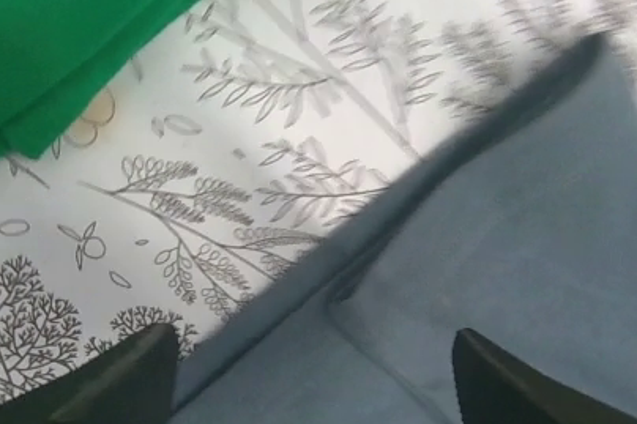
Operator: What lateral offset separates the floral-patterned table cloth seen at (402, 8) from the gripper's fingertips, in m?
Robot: right: 0.024 m
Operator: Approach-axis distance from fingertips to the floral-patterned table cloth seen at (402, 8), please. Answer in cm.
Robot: about 7.8 cm
